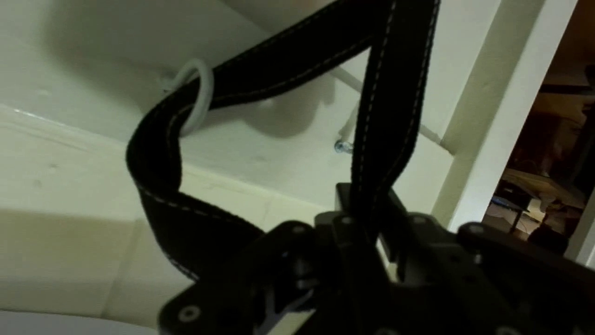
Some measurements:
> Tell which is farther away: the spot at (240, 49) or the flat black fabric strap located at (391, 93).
The spot at (240, 49)
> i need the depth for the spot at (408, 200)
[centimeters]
32.8 cm
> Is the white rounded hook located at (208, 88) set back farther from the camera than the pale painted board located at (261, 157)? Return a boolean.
False
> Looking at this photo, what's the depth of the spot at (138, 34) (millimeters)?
162 mm
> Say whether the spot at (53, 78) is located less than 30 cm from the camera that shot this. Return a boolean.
True
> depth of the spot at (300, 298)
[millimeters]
120 mm
